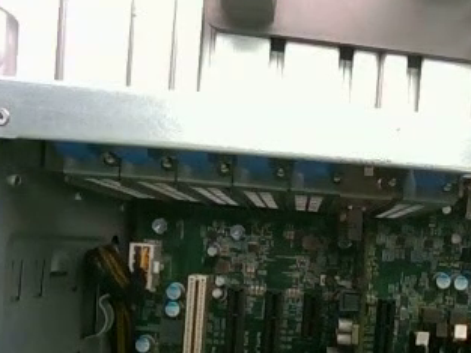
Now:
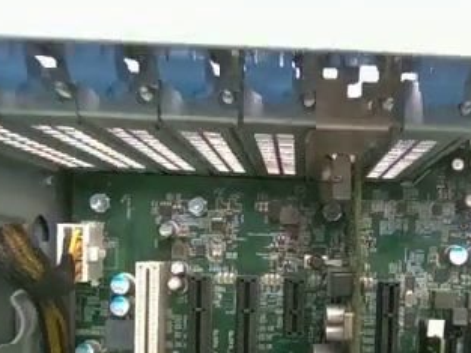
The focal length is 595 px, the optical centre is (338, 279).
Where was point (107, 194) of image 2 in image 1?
[165, 219]
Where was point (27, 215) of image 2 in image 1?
[108, 236]
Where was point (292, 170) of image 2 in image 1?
[316, 209]
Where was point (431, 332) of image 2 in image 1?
[418, 342]
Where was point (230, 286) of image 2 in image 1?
[260, 297]
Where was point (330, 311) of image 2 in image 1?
[341, 322]
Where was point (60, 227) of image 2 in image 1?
[132, 246]
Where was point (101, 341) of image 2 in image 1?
[155, 336]
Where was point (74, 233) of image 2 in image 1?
[143, 251]
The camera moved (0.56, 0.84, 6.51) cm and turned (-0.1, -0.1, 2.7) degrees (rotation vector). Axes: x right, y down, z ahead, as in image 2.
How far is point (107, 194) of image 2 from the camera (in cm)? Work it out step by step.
Match in image 1: (165, 219)
Lens distortion: small
Without the rotation = (165, 219) rotated by (0.1, 0.1, -2.7) degrees = (163, 226)
Disparity in x = 163 - 107 = 56 px
Pixels from centre = 163 - 338 = -175 px
Depth = (focal length · move right - pixels from centre · move ahead) / disparity = (595 · 0.56 - (-175) · 6.51) / 56 = (333.2 - (-1139.25)) / 56 = 1472.45 / 56 = 26.3 cm
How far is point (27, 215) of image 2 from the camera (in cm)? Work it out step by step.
Match in image 1: (108, 236)
Lens distortion: small
Without the rotation = (108, 236) rotated by (0.1, 0.1, -2.7) degrees = (107, 246)
Disparity in x = 107 - 27 = 80 px
Pixels from centre = 107 - 338 = -231 px
Depth = (focal length · move right - pixels from centre · move ahead) / disparity = (595 · 0.56 - (-231) · 6.51) / 80 = (333.2 - (-1503.81)) / 80 = 1837.01 / 80 = 23.0 cm
